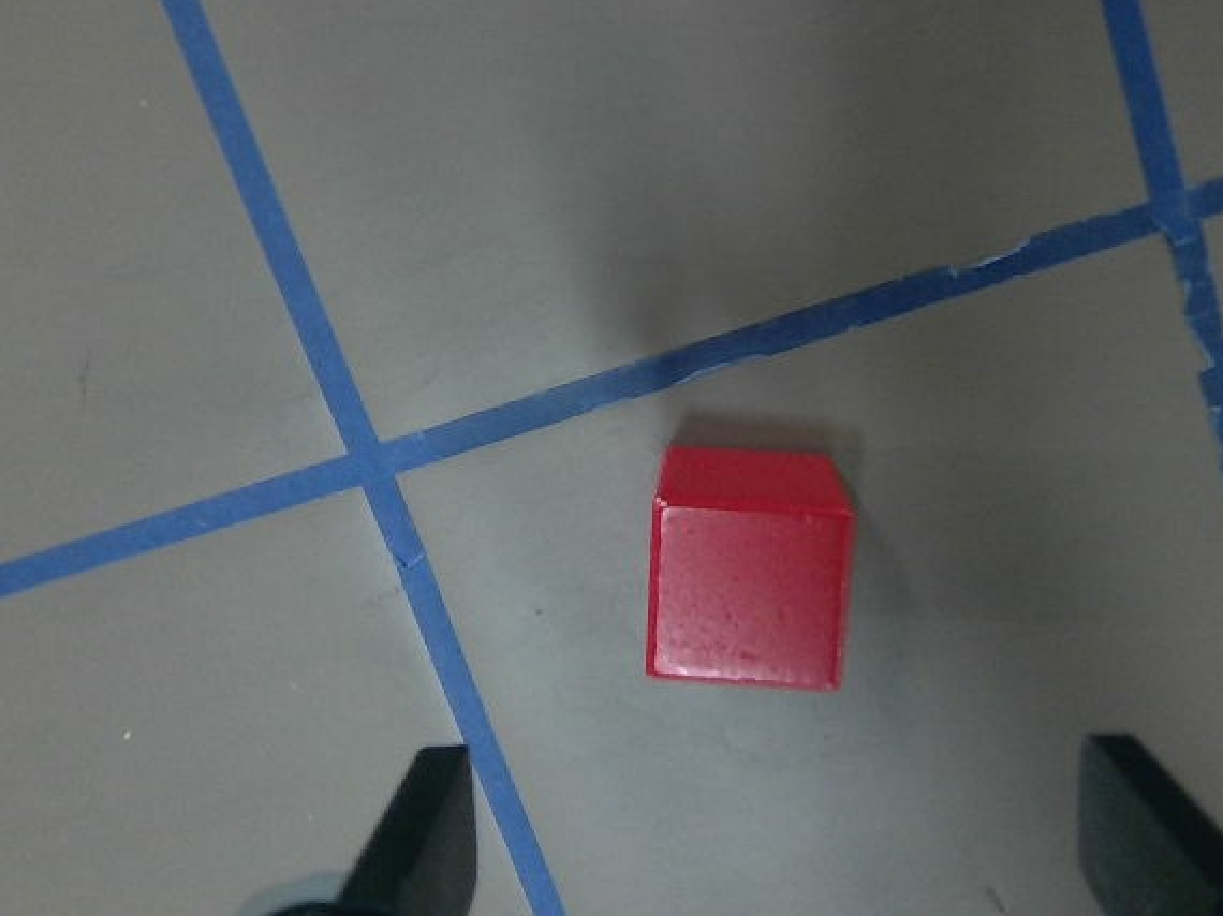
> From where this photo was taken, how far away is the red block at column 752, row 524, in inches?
9.4
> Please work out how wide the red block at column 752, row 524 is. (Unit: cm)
4.8
